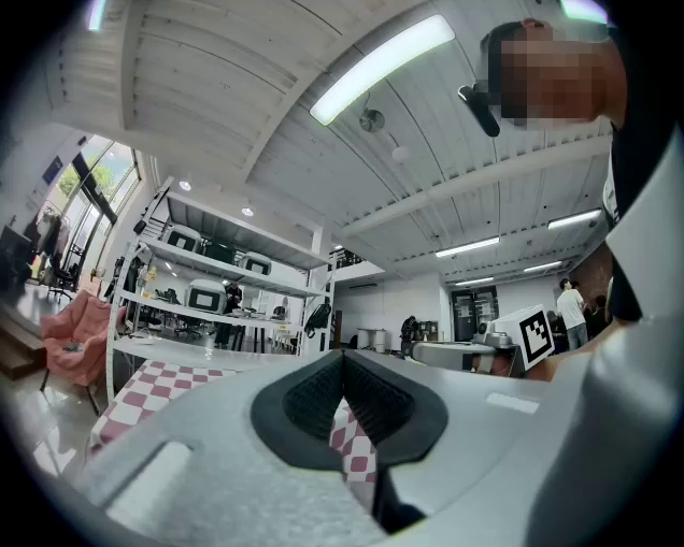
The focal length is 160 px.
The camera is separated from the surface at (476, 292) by 6.05 m.
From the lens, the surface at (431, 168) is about 1.78 m away.
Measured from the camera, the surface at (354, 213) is 2.89 m away.
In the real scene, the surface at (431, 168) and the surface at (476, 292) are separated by 6.85 m, point to point.
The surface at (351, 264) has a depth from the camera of 6.30 m.
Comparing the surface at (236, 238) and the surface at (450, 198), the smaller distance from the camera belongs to the surface at (236, 238).
